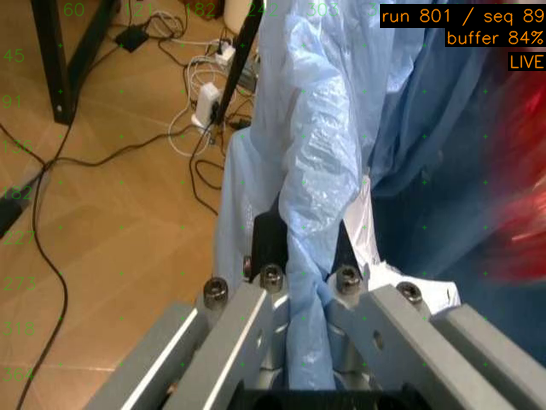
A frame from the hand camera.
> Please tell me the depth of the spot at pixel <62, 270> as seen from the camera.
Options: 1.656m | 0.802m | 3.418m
0.802m
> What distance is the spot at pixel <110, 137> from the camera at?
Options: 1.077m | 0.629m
1.077m
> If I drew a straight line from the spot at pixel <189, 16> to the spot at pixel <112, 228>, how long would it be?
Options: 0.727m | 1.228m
1.228m
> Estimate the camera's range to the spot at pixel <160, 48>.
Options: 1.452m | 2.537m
1.452m
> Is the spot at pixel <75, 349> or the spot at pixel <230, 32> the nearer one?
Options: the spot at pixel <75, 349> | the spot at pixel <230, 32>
the spot at pixel <75, 349>
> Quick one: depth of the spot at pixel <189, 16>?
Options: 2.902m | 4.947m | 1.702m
1.702m
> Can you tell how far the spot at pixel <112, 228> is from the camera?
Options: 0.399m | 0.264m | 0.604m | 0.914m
0.914m
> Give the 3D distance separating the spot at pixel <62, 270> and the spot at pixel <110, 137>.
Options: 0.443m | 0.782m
0.443m
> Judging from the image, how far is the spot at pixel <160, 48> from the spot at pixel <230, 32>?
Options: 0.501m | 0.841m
0.501m
